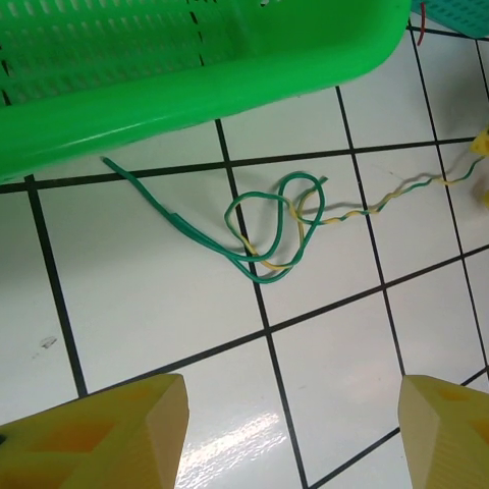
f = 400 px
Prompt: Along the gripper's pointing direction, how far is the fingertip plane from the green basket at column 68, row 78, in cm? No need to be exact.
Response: approximately 14cm

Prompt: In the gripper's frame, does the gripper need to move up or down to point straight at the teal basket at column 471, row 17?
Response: up

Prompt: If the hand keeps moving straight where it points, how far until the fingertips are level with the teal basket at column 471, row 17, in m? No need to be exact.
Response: approximately 0.33m

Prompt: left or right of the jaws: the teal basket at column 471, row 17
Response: right

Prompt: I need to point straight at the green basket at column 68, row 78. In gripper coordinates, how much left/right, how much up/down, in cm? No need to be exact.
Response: 11cm to the left; 6cm up

